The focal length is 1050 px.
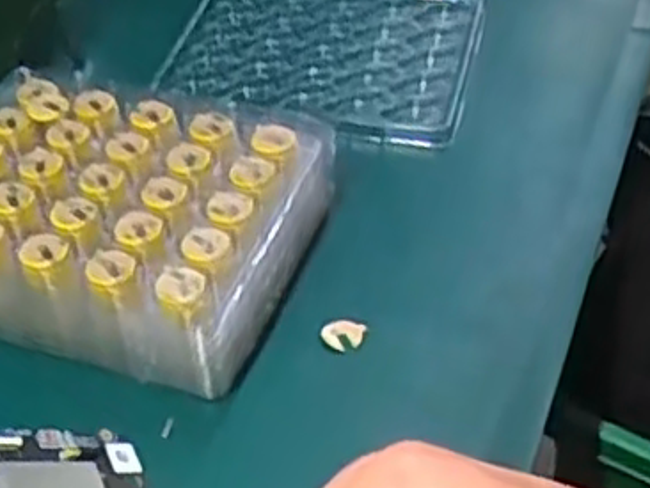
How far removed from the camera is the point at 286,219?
1.525ft

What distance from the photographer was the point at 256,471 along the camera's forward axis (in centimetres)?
42.5

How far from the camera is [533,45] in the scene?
617 millimetres

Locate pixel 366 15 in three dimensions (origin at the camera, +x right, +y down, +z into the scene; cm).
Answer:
(2.4, -13.4, 63.3)

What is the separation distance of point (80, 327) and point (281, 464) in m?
0.100

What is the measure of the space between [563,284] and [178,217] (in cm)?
17.4

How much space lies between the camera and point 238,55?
604mm

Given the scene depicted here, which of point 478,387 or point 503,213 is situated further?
point 503,213

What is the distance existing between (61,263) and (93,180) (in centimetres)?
5.3

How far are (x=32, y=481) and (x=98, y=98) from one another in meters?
0.312

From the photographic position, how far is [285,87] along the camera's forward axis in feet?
1.911

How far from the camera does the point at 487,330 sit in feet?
1.505

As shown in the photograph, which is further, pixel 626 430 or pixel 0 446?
pixel 626 430

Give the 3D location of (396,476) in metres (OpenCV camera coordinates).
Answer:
(0.011, 0.036, 0.161)

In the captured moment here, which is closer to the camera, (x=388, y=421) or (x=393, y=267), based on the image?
(x=388, y=421)

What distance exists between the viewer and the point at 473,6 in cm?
63.7

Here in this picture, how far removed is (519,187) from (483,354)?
114mm

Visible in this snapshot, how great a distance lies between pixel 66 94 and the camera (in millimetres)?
502

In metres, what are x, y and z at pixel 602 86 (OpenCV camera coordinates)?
(0.151, -0.085, 0.589)

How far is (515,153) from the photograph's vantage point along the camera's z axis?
21.57 inches

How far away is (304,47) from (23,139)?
194 mm

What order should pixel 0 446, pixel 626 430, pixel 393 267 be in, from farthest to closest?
pixel 626 430
pixel 393 267
pixel 0 446

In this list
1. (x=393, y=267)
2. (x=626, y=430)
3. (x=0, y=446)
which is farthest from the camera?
(x=626, y=430)
